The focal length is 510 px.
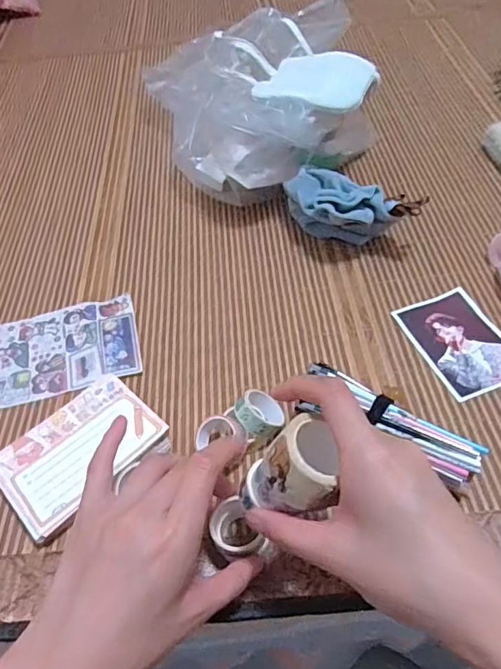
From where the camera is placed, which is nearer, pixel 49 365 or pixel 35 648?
pixel 35 648

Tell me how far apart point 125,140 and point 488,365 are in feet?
1.845

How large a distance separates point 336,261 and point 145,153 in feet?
1.058

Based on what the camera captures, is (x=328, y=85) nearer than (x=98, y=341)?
No

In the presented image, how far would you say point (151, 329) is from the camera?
48.5cm

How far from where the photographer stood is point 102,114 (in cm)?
76.7

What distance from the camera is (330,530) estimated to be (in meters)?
0.242

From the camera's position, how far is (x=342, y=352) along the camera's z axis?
0.448 metres

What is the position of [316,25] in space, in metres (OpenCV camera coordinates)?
(0.082, -0.385, 0.650)

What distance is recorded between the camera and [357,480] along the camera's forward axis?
237 mm

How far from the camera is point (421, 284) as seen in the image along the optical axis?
0.498 metres

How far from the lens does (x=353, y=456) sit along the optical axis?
0.239 m

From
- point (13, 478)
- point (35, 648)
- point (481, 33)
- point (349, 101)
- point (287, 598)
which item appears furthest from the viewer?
point (481, 33)

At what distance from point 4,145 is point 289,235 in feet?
1.524

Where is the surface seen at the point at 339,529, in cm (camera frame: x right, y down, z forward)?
(4.3, 9.3, 23.9)

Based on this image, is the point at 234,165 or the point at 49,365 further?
the point at 234,165

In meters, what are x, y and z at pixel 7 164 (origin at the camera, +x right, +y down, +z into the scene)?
(-0.343, -0.240, 0.720)

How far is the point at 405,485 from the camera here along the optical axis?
0.753 feet

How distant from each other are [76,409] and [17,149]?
49.9 centimetres

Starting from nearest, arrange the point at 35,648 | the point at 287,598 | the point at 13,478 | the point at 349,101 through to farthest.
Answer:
the point at 35,648, the point at 287,598, the point at 13,478, the point at 349,101

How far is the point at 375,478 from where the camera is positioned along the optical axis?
233 millimetres

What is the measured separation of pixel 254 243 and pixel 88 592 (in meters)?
0.405

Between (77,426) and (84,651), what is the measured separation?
7.79 inches
